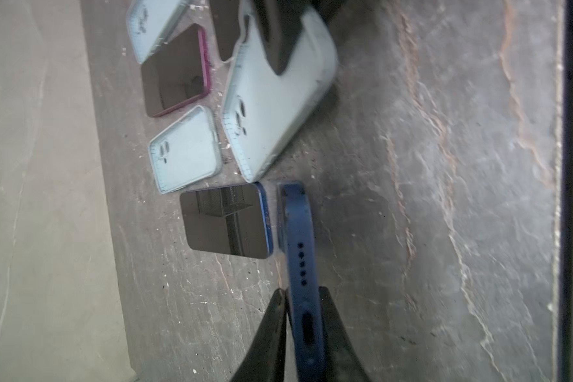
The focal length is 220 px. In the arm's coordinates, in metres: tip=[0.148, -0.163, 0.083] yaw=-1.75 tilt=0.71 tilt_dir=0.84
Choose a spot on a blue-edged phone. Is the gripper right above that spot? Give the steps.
Blue-edged phone: at (307, 326)
Where the gripper would land: (362, 242)
Offset right in the image ~ 0.019 m, after correcting for the viewing angle (in raw pixels, the point is left of the landing spot)
Offset up in the image ~ 0.015 m, after correcting for the viewing angle (in raw pixels, the point is below the landing spot)
Image right, in the arm's axes = (cos(yaw), sin(yaw)) = (cos(-1.75), sin(-1.75)) = (-0.178, -0.984)
Image up, in the arm's axes = (-sin(yaw), cos(yaw)) = (0.984, -0.178)
Move = offset right * image right + offset up * image up = 0.019 * (-0.178, -0.984) + 0.015 * (0.984, -0.178) = (0.011, -0.021) m
Goal = tip + move = (0.148, -0.163) + (0.011, -0.021) = (0.159, -0.184) m
Length of the move = sqrt(0.011**2 + (-0.021)**2) = 0.024 m
Lined up (within 0.02 m)? 0.024 >= 0.02, so no
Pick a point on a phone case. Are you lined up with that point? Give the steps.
Phone case: at (184, 149)
Where the gripper would land: (362, 242)
Offset right in the image ~ -0.237 m
Offset up in the image ~ 0.064 m
Image right, in the arm's axes = (cos(yaw), sin(yaw)) = (cos(-1.75), sin(-1.75)) = (-0.178, -0.984)
Image up, in the arm's axes = (-sin(yaw), cos(yaw)) = (0.984, -0.178)
Move = offset right * image right + offset up * image up = -0.237 * (-0.178, -0.984) + 0.064 * (0.984, -0.178) = (0.105, 0.222) m
Goal = tip + move = (0.148, -0.163) + (0.105, 0.222) = (0.253, 0.059) m
Length of the move = sqrt(0.105**2 + 0.222**2) = 0.246 m
Lined up (within 0.02 m)? 0.246 >= 0.02, so no
